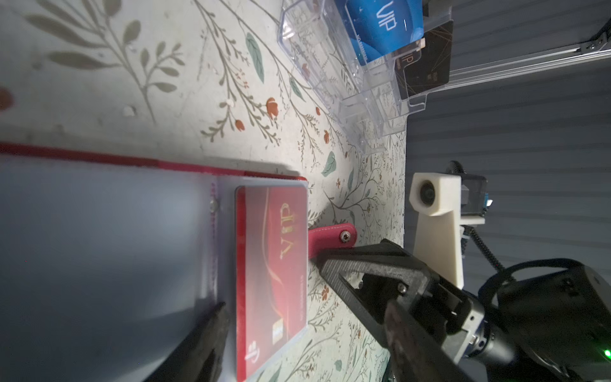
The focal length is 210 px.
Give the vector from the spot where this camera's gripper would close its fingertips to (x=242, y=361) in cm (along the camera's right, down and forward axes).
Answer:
(-2.9, 2.2, 0.2)

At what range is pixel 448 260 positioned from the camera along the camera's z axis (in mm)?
173

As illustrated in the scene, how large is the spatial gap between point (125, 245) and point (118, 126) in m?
0.04

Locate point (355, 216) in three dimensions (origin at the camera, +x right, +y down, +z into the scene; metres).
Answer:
(0.064, 0.031, 0.276)

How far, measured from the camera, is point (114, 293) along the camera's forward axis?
0.07m

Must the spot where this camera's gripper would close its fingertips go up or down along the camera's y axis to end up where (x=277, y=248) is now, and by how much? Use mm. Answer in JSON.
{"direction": "up", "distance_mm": 22}

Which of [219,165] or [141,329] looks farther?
[219,165]

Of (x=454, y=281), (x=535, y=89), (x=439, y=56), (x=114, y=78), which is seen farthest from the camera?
(x=535, y=89)

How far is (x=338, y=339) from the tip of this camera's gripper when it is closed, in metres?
0.17

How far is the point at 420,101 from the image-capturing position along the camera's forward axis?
0.894ft

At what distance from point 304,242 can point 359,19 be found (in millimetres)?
161

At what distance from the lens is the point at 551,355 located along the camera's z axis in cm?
15.2

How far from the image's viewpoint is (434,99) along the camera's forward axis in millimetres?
720

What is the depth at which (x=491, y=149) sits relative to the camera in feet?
2.06

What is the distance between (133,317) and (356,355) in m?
0.31

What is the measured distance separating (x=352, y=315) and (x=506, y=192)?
0.62 metres

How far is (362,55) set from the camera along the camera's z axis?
19.4 centimetres

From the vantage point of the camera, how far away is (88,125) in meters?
0.06

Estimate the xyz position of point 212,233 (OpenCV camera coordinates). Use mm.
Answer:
(-40, 17, 93)

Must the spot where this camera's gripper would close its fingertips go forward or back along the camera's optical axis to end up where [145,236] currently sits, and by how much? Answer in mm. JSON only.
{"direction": "back", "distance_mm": 24}

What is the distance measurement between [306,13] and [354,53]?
0.217ft

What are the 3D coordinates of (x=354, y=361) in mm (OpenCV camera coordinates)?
(64, 209, 281)

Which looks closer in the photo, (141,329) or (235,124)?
(141,329)

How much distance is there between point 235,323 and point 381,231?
0.36 meters

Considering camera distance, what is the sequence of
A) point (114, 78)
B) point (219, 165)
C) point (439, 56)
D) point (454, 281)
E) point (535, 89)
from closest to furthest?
point (114, 78) < point (219, 165) < point (454, 281) < point (439, 56) < point (535, 89)

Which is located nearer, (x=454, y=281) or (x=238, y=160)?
(x=238, y=160)

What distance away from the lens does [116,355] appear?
0.07 meters
